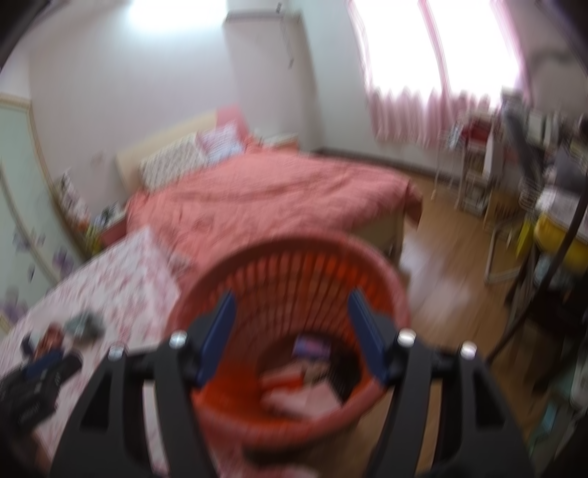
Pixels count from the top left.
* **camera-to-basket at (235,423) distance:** 0.4 feet
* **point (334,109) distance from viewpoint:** 8.5 feet
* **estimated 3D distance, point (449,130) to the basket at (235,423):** 7.4 feet
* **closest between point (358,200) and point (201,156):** point (358,200)
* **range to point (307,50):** 7.5 feet
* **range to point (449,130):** 4.8 feet
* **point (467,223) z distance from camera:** 4.3 feet
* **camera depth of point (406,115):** 6.0 feet
